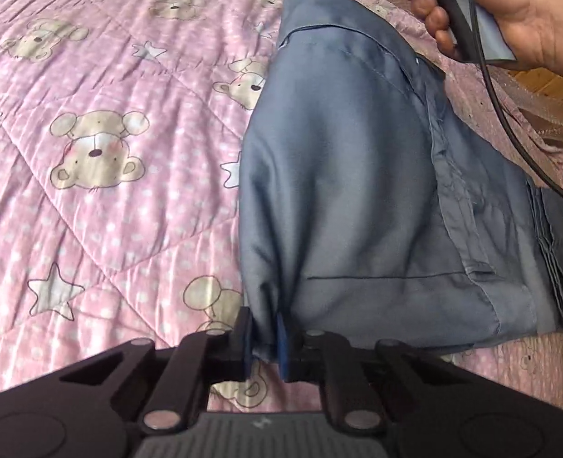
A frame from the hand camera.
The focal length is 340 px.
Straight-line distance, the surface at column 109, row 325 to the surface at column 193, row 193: 8.9 cm.
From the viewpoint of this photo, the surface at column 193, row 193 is 19.3 cm away.
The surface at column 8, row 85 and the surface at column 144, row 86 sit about 10.1 cm from each other.
